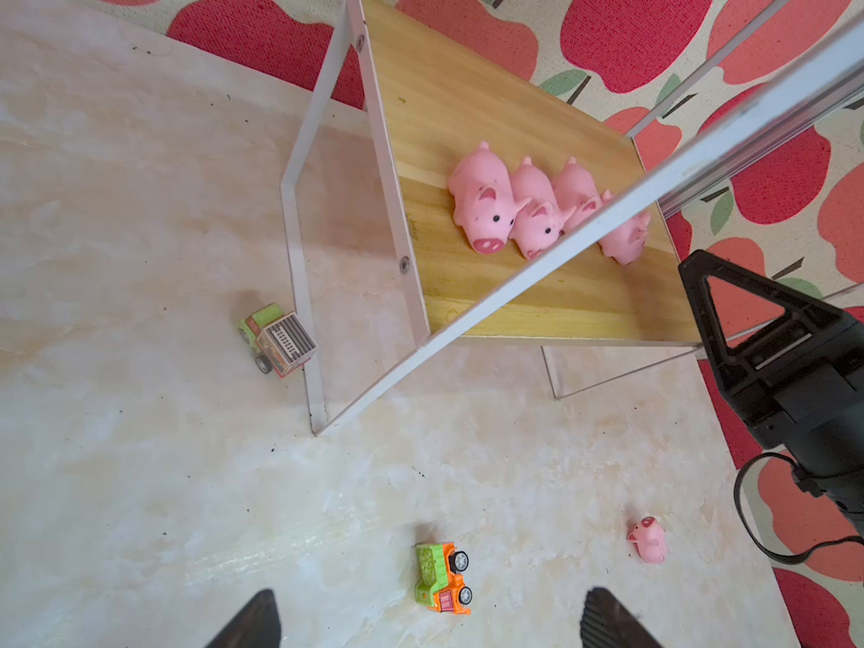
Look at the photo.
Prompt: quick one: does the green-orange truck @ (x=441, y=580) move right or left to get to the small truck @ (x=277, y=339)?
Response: left

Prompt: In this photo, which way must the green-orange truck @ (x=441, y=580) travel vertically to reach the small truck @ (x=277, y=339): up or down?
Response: up

